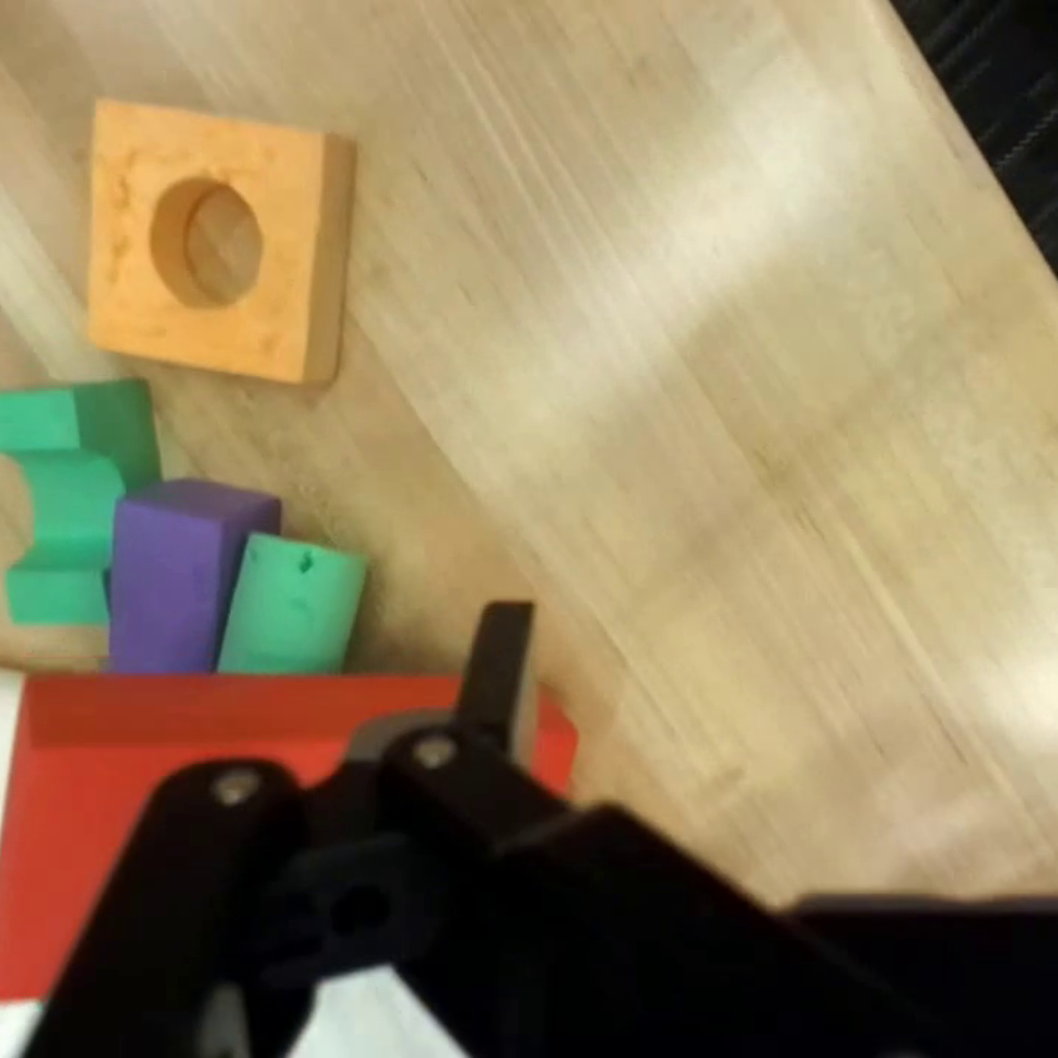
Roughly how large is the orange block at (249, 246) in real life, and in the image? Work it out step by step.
Physical span ≈ 7.9 cm
Edges: (91, 230), (345, 256)
Span in pixels = sqrt((345 - 91)^2 + (256 - 230)^2) = 255 px
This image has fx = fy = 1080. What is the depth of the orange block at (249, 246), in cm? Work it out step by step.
Distance = focal length * physical span / span in pixels = 1080 * 7.9 / 255 = 33.5 cm
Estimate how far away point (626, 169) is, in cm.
32.1
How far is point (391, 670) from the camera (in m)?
0.368
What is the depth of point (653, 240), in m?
0.324
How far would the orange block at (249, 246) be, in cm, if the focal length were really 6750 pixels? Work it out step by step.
Distance = focal length * physical span / span in pixels = 6750 * 7.9 / 255 = 209.1 cm
